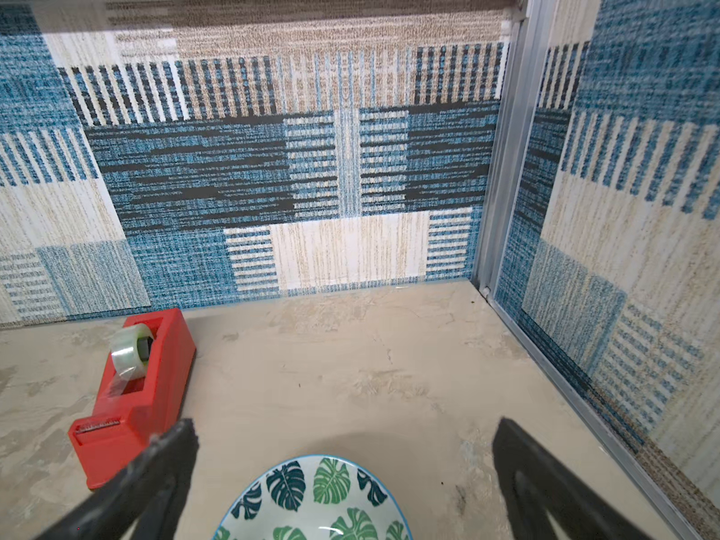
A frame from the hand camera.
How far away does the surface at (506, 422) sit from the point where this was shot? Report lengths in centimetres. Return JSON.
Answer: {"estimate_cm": 9.3}
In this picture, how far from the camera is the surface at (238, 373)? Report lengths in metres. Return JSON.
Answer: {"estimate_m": 0.356}
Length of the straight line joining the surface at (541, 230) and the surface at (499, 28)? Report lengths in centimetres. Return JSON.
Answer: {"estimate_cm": 24.8}
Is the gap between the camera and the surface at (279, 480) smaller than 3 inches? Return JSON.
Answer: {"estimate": false}
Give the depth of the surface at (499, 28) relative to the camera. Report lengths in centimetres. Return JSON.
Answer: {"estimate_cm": 39.4}
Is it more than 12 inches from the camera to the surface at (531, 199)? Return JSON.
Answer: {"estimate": true}
